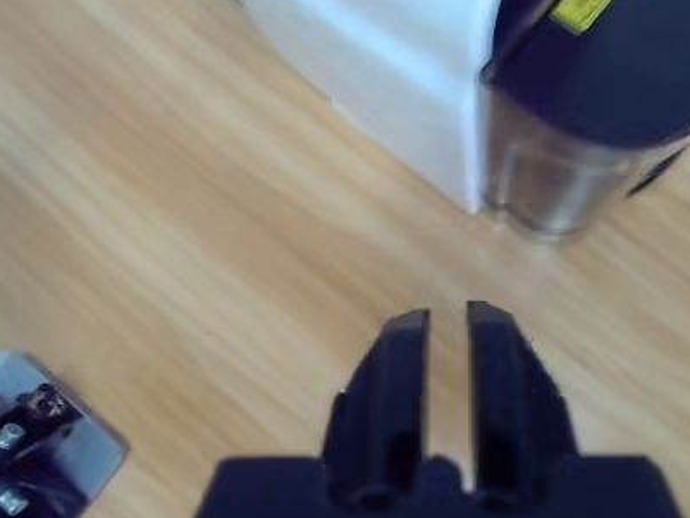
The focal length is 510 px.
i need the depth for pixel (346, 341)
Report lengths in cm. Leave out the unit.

33.8

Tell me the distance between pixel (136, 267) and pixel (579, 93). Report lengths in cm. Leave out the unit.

31.2

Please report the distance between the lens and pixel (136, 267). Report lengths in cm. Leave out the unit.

38.3

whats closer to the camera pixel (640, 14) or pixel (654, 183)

pixel (640, 14)

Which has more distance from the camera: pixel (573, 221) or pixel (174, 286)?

pixel (174, 286)

